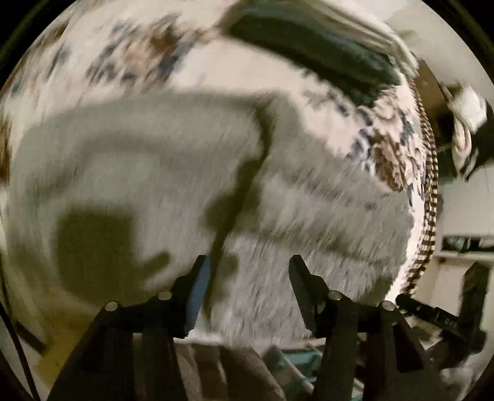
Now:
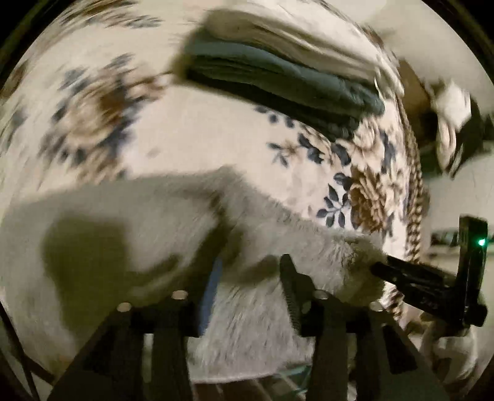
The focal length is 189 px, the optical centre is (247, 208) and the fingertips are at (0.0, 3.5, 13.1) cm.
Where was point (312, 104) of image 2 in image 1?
[338, 69]
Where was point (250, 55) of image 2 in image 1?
[286, 18]
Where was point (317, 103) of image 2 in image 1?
[343, 68]
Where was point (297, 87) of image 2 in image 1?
[325, 50]
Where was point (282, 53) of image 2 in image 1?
[312, 20]
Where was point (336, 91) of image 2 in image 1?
[357, 55]
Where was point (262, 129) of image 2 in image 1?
[295, 80]
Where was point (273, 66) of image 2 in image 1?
[305, 29]
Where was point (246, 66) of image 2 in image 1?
[283, 28]
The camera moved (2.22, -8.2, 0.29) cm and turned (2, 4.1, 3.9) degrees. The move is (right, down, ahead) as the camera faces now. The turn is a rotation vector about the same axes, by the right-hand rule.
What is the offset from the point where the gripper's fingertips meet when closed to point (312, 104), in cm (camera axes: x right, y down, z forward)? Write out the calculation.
In image 1: (338, 69)
Lens distortion: too large to triangulate
Depth ≈ 24.1 cm
Right of the camera ≈ 9.8 cm
Down from the camera ≈ -15.6 cm
From the fingertips = (right, down, depth) − fingertips = (9.8, -15.6, 24.1) − (0.0, 3.5, 13.1) = (9.8, -19.1, 11.0) cm
If I closed now, would that point be between the fingertips? no
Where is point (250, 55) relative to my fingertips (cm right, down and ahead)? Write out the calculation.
In image 1: (286, 18)
Lens distortion: too large to triangulate
Depth ≈ 16.3 cm
Right of the camera ≈ 0.3 cm
Down from the camera ≈ -17.5 cm
From the fingertips = (right, down, depth) − fingertips = (0.3, -17.5, 16.3) − (0.0, 3.5, 13.1) = (0.3, -21.0, 3.2) cm
If I closed now, would that point be between the fingertips? no
